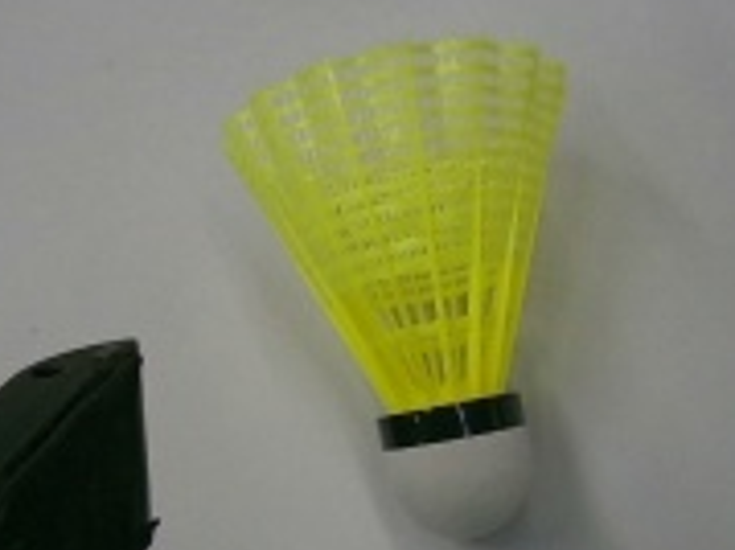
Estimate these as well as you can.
Along the viewing direction, how far away is the spot at pixel 379,465 (m)?
=> 0.176 m
Is the spot at pixel 654,199 further away from the camera than the shuttlecock located at 429,260? Write 1 for yes and 0 for no.
=> 1
Depth reading at the spot at pixel 675,158 (m)?
=> 0.189 m
